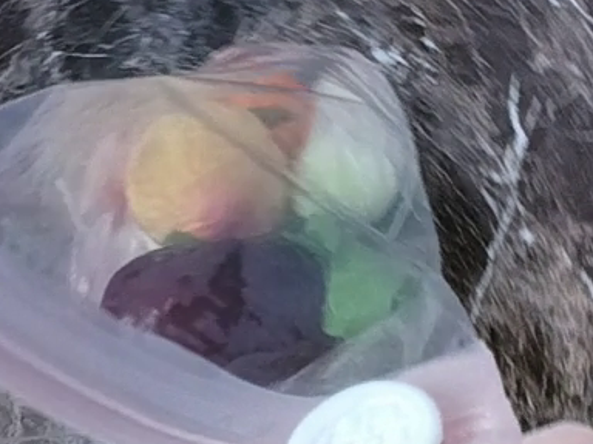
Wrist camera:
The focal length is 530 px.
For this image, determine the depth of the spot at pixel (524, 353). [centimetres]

Estimated at 27.7 centimetres.

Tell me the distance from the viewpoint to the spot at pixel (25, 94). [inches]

Maybe 17.0 inches.

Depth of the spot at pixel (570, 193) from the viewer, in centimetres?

Somewhere near 30.2 centimetres.

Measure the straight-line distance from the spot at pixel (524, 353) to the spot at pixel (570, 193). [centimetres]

Around 10.2 centimetres.

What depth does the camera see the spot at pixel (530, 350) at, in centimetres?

27.6 centimetres.

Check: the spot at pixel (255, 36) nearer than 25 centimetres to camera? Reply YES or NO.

NO

